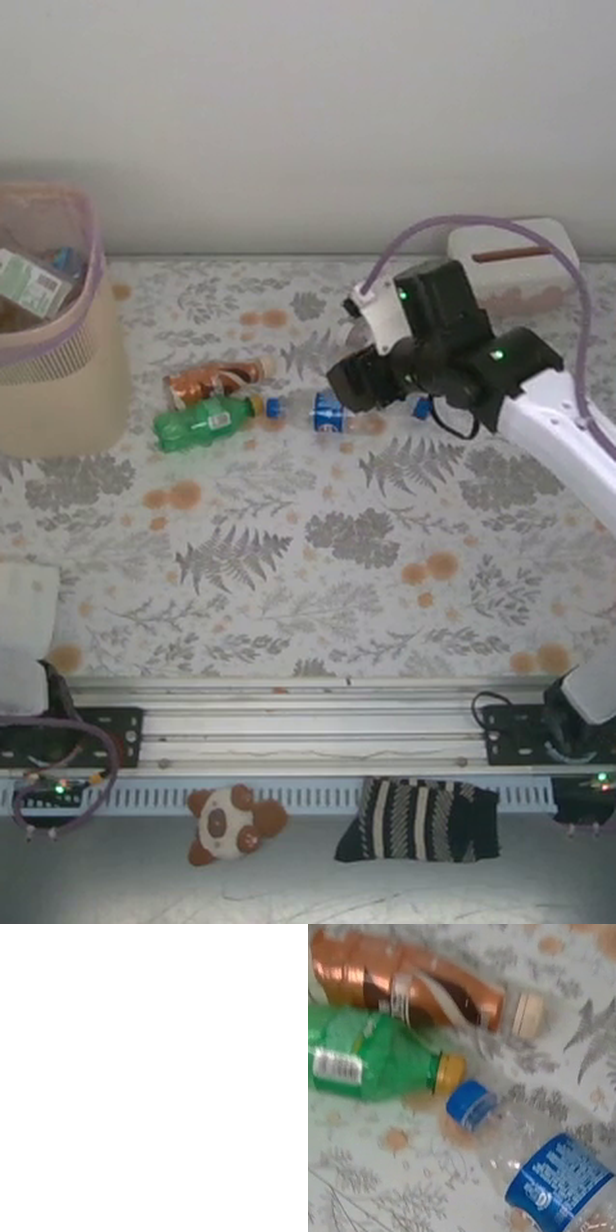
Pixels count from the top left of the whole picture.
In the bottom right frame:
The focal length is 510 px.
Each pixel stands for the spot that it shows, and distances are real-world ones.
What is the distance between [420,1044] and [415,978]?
0.043 meters

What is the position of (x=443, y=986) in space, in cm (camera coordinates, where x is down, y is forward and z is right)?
(-6.1, 35.5, -1.2)

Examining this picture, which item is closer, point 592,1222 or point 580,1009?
point 592,1222

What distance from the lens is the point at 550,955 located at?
1.356 ft

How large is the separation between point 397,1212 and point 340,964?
17.0 centimetres

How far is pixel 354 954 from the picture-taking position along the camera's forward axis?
0.359 m

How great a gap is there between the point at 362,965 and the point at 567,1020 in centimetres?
15.2

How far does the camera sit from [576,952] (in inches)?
16.18

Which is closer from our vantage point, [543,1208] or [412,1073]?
[543,1208]

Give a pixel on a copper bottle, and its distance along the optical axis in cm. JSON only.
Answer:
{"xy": [422, 984], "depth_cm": 35.3}

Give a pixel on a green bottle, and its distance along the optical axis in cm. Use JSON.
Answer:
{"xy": [320, 1050], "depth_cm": 33.1}

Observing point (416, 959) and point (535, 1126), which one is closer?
point (535, 1126)

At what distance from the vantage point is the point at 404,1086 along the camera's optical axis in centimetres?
34.7

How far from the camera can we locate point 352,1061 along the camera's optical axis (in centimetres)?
32.9

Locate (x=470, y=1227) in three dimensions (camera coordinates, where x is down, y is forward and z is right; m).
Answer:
(0.099, 0.327, 0.005)

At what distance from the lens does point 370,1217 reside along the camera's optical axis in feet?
1.112

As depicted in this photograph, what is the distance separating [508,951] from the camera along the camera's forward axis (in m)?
0.420

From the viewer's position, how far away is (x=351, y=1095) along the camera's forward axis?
34.1 centimetres

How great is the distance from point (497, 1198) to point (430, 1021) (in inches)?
5.17

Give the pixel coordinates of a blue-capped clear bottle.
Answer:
(557, 1198)
